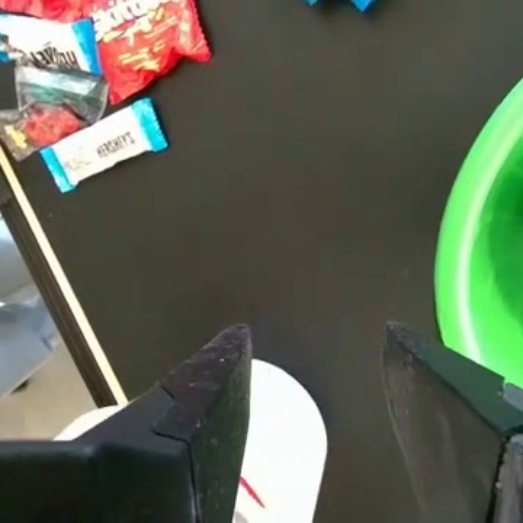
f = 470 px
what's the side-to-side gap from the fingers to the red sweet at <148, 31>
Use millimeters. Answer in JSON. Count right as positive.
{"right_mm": -94}
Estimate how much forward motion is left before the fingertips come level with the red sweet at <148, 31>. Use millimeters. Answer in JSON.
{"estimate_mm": 232}
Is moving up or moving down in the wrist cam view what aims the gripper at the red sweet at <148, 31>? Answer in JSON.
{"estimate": "up"}
